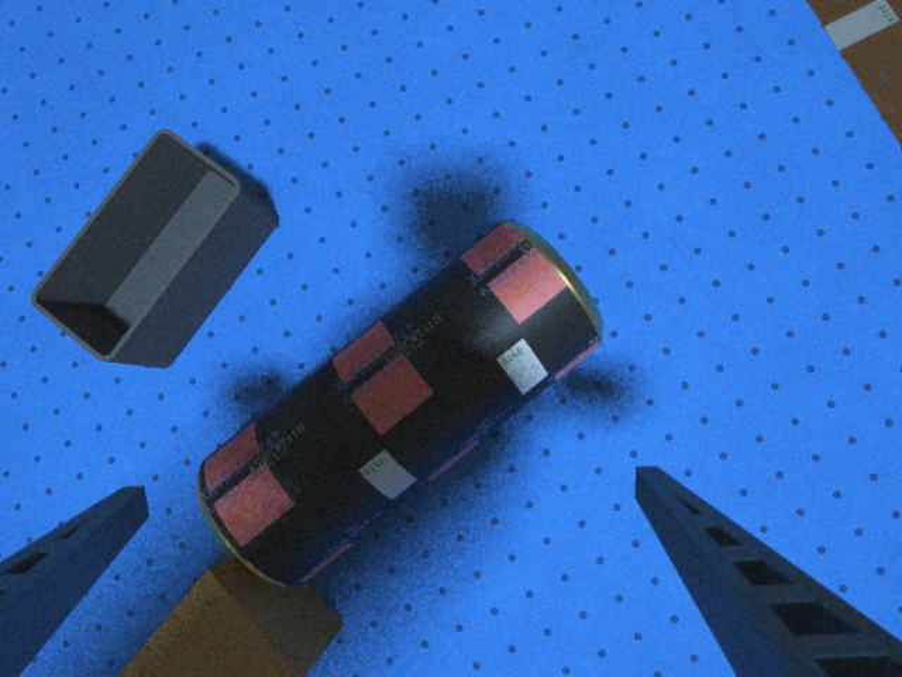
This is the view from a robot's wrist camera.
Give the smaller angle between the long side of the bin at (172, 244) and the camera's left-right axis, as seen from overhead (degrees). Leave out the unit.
53

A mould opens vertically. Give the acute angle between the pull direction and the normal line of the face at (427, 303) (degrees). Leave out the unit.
38

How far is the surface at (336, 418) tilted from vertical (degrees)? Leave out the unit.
78

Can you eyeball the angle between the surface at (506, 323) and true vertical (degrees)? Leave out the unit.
81

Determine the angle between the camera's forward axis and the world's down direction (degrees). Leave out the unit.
9

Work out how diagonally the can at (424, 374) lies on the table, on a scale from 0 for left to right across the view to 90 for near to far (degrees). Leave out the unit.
38

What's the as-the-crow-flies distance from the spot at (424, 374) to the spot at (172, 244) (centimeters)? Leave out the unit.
13

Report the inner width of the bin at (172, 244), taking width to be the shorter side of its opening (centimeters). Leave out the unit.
4

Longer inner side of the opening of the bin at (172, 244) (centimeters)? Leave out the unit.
7

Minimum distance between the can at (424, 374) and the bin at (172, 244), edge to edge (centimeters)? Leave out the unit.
5

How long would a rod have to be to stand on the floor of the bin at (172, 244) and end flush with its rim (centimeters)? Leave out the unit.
3

